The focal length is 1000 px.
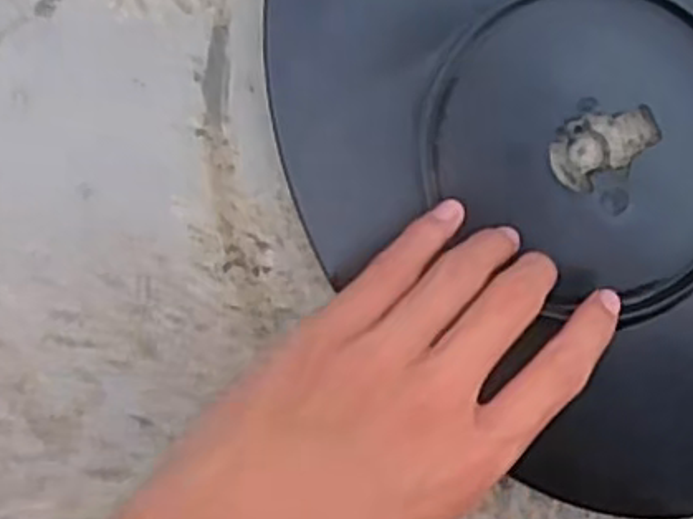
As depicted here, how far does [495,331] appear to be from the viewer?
0.330 metres

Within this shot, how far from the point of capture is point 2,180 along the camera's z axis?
410 mm

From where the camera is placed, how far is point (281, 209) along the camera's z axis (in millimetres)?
406

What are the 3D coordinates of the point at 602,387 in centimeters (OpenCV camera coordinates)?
(10.3, 5.2, 39.1)

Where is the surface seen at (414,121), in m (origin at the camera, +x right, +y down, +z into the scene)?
(0.028, -0.053, 0.383)

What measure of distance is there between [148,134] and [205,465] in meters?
0.149

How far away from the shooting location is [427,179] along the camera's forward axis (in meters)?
0.387

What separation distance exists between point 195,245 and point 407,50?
0.112 meters

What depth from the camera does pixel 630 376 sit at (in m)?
0.389

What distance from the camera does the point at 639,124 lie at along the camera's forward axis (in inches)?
15.01

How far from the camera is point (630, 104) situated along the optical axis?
0.378 metres

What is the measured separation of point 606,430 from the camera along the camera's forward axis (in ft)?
1.285

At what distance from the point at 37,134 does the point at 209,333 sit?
0.319 ft

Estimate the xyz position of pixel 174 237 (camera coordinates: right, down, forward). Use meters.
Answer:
(-0.062, -0.009, 0.408)

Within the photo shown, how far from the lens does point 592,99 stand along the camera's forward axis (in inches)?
14.98
